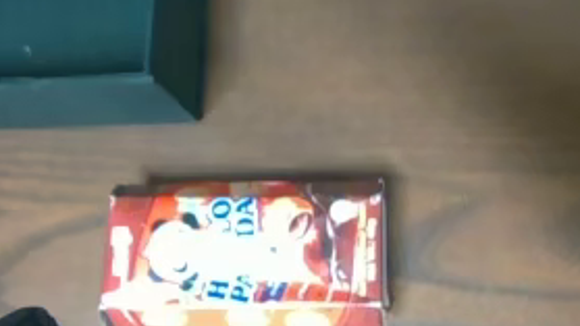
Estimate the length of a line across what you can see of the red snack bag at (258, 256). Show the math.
Physical span ≈ 14.0 cm
Opposite edges: (104, 259), (384, 255)
Apparent span = √((384 - 104)² + (259 - 255)²) = 280 px
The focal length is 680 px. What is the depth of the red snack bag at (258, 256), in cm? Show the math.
Distance = focal length × physical span / apparent span = 680 × 14.0 / 280 = 34.0 cm
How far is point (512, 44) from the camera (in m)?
0.414
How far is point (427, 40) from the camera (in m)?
0.417
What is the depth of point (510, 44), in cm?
41.4
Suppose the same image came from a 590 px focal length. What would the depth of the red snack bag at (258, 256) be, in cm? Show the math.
Distance = focal length × physical span / apparent span = 590 × 14.0 / 280 = 29.5 cm
